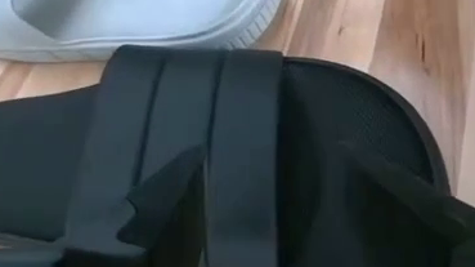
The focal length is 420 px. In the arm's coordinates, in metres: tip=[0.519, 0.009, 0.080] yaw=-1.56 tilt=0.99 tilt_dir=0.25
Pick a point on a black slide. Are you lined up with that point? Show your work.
Black slide: pixel (44, 156)
Spot straight below the gripper: (313, 216)
Gap right in the picture ≈ -0.134 m
Gap up in the picture ≈ 0.043 m
Picture right, in the arm's axes = (cos(yaw), sin(yaw)) = (cos(-1.56), sin(-1.56)) = (0.011, -1.000)
Picture up, in the arm's axes = (-sin(yaw), cos(yaw)) = (1.000, 0.011)
Move = gap right × picture right + gap up × picture up = -0.134 × (0.011, -1.000) + 0.043 × (1.000, 0.011) = (0.042, 0.134) m
Target = tip + move = (0.519, 0.009) + (0.042, 0.134) = (0.561, 0.143) m
Length of the move = √(0.042² + 0.134²) = 0.140 m
Lined up (within 0.02 m)? 0.140 ≥ 0.02, so no
